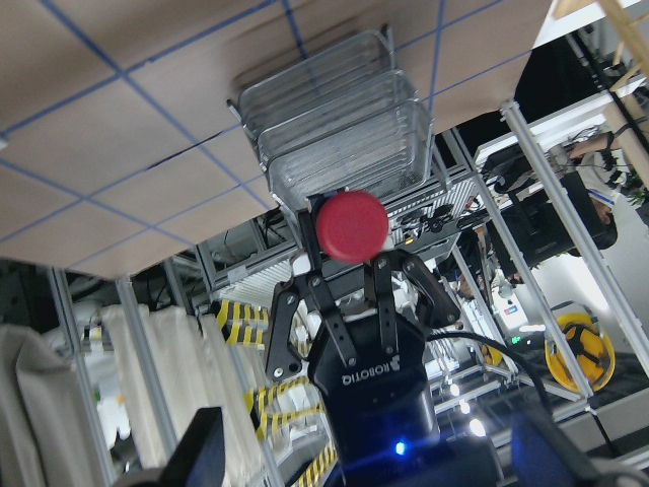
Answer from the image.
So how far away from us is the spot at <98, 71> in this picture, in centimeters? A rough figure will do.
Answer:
61 cm
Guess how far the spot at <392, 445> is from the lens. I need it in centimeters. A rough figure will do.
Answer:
30 cm
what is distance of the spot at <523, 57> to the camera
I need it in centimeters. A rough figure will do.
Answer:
104 cm
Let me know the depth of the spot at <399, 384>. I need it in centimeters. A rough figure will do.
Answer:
32 cm
